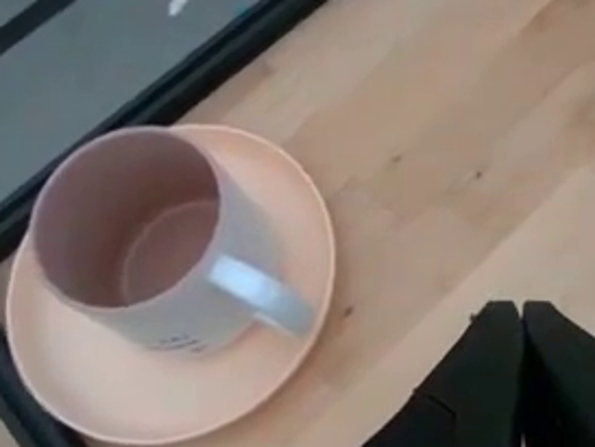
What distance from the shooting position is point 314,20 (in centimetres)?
48.5

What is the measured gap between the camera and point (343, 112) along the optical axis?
0.451m

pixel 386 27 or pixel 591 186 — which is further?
pixel 386 27

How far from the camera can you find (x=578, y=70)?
419mm

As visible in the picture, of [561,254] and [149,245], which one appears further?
[149,245]

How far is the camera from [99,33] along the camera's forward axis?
1747 millimetres

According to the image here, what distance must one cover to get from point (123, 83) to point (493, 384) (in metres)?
1.674

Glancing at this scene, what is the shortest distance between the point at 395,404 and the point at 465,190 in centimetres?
12.9

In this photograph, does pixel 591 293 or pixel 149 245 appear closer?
pixel 591 293

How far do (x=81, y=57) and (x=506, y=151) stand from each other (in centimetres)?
148.6

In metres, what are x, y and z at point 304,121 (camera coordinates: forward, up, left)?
(0.457, 0.065, -0.006)

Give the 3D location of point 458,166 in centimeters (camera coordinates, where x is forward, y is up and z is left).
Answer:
(41.6, 3.4, -9.7)

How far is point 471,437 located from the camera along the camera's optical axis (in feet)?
0.207

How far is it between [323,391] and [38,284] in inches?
7.09

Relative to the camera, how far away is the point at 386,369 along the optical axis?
15.04 inches

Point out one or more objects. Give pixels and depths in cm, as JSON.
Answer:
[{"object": "pink cup", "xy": [149, 245], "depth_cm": 43.7}]

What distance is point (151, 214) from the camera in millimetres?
432

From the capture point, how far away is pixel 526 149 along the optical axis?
40.9cm
